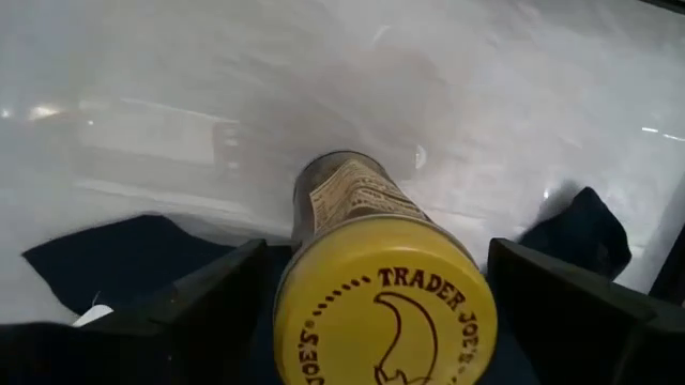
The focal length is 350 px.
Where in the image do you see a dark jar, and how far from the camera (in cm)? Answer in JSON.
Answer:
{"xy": [369, 268], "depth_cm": 7.5}

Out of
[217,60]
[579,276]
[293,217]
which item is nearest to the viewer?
[579,276]

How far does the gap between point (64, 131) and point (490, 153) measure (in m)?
0.21

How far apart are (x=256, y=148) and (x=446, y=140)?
0.10m

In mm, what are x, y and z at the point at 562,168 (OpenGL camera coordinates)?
(128, 15, -205)

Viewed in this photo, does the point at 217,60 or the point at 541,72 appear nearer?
the point at 217,60

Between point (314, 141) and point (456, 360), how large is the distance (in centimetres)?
12.6

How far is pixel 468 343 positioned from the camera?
81 millimetres

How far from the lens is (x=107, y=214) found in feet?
0.56

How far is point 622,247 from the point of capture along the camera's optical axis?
0.711 ft

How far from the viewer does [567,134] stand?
20.0 cm

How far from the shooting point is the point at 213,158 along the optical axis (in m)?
0.17

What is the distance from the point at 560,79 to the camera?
0.627 ft

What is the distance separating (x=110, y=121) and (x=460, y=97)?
0.17m

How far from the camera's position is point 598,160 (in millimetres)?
207

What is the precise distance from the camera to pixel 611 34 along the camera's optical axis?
188 millimetres

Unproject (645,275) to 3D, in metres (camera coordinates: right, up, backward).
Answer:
(0.200, -0.055, -0.231)

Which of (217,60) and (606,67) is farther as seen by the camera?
(606,67)
